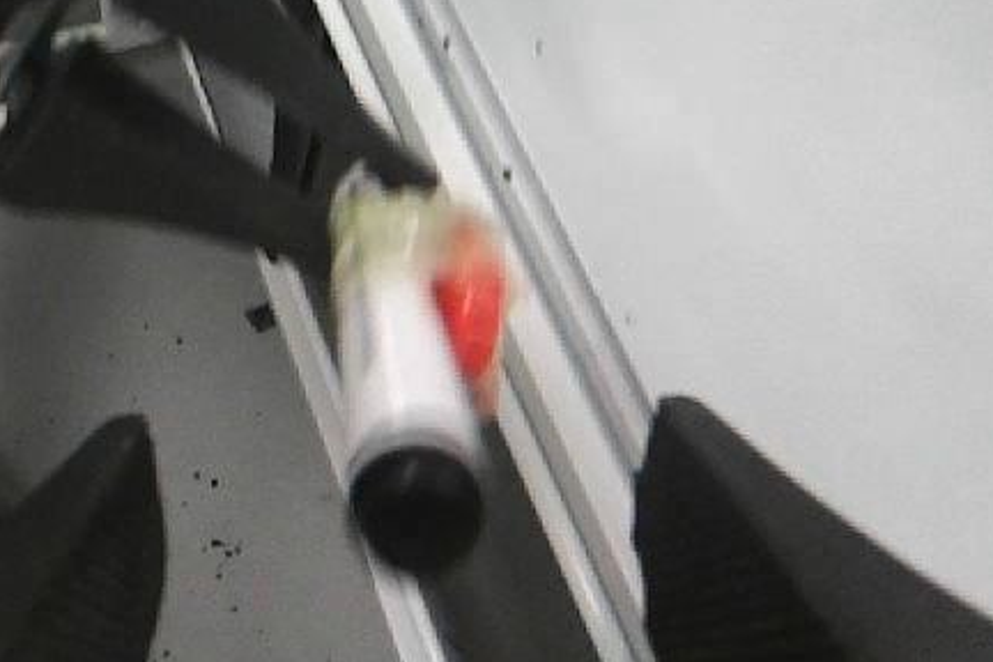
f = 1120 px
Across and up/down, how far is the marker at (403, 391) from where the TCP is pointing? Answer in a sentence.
Aligning the claw with the marker at (403, 391) in the tool frame takes 1 millimetre to the left and 6 millimetres up.
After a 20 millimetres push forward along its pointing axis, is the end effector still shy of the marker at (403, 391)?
No.
